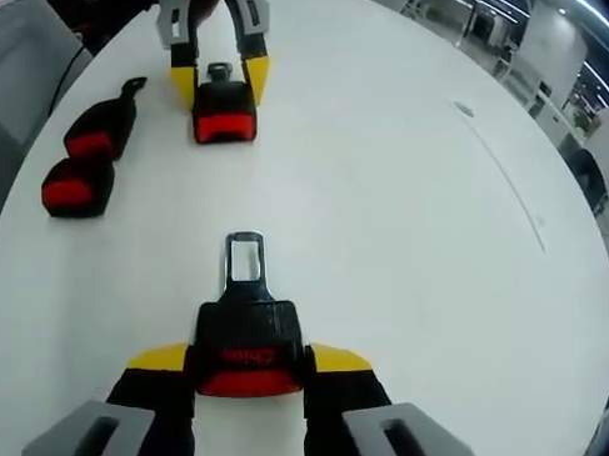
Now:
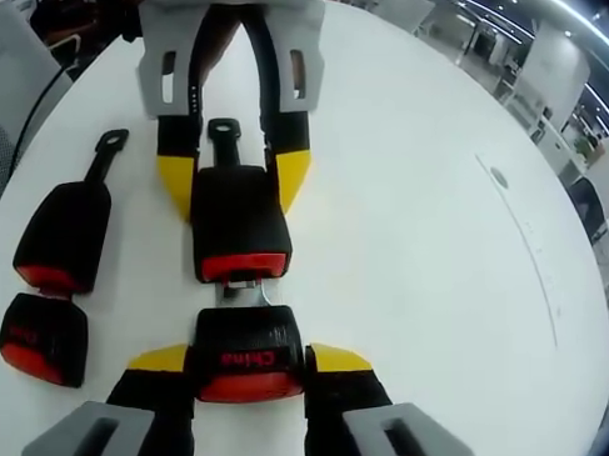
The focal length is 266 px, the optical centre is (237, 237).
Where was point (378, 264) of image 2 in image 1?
[329, 145]
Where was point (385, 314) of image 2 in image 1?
[336, 174]
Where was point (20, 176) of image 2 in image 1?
[53, 119]
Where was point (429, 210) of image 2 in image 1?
[382, 121]
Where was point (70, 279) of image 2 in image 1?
[99, 146]
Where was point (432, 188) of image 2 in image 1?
[386, 109]
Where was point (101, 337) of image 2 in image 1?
[115, 190]
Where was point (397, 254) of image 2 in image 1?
[347, 141]
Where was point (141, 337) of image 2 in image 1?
[145, 185]
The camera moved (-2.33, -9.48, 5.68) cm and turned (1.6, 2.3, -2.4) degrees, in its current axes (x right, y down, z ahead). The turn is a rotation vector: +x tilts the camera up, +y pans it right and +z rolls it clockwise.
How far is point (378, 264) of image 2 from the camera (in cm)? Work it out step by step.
In image 1: (329, 145)
Lens distortion: too large to triangulate
Depth by eye ≈ 17.3 cm
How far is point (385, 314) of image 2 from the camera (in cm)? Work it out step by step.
In image 1: (336, 174)
Lens distortion: too large to triangulate
Depth by eye ≈ 15.3 cm
